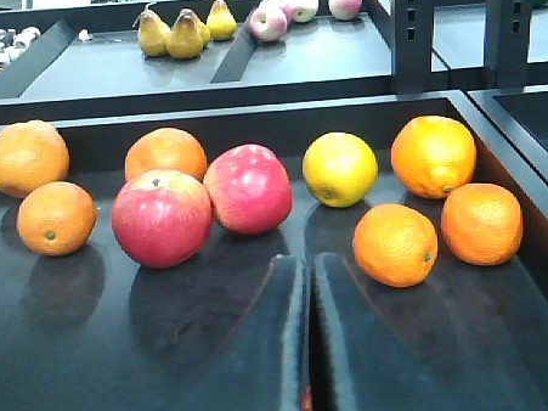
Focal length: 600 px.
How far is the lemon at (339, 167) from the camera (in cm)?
67.2
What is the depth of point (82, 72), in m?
1.265
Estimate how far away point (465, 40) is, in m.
1.252
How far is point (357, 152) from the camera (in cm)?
66.6
